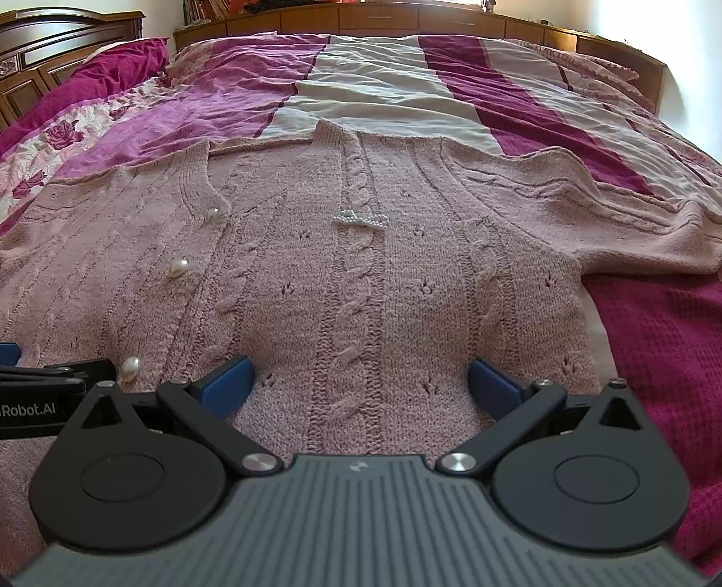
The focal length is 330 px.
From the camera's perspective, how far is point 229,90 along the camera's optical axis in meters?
0.643

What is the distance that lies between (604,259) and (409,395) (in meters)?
0.149

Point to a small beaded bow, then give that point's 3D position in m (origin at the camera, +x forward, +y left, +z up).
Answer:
(361, 220), at (0.217, -0.001, 0.040)

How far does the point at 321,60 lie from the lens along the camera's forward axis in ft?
2.360

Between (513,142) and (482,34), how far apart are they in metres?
2.251

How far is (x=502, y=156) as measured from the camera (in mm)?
300

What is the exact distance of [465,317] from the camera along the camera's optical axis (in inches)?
6.18

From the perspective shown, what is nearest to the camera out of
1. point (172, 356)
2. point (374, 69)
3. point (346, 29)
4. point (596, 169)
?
point (172, 356)

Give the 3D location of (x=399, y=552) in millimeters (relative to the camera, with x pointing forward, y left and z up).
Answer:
(36, -6, -38)

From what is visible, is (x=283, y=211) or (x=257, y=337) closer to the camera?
(x=257, y=337)

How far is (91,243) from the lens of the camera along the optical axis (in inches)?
8.80

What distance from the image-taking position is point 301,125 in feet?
1.342

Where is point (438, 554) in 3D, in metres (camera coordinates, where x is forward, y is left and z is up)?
(0.035, -0.011, -0.038)

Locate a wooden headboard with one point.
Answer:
(54, 40)

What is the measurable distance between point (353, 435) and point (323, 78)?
0.709 m

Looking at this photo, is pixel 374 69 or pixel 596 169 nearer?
pixel 596 169

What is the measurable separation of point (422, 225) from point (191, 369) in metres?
0.160

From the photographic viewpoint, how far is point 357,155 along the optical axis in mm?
299

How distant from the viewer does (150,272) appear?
186 mm
